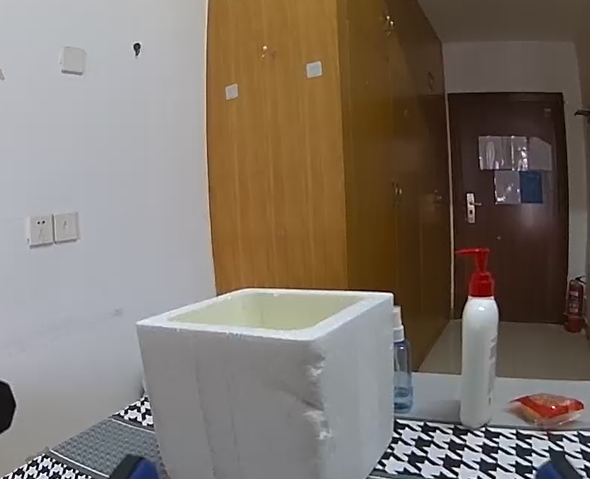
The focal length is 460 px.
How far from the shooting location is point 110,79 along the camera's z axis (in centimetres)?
137.8

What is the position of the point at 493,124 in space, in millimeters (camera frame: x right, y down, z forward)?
(1681, -1074, 3606)

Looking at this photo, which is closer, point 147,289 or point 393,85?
point 147,289

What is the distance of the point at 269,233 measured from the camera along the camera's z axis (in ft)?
5.71

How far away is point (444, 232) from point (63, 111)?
306.9 cm

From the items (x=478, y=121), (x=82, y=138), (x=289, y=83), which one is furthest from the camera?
(x=478, y=121)

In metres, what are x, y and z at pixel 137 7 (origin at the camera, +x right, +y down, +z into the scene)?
(-0.592, -0.882, 1.453)

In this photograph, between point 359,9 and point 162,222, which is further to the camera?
point 359,9

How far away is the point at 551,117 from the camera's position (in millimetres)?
3363

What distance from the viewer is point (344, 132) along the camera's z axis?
5.241 feet

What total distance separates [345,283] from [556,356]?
6.564ft

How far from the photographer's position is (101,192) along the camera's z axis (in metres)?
1.36

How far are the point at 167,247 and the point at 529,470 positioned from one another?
4.832 ft

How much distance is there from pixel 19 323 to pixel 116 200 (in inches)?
20.28

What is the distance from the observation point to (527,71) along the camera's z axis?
342.9 centimetres

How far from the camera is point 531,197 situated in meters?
3.49

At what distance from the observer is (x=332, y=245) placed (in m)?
1.62

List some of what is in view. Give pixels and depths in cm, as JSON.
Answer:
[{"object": "red packet", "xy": [548, 409], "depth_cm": 42.1}, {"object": "lotion bottle", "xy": [478, 363], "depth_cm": 44.0}]
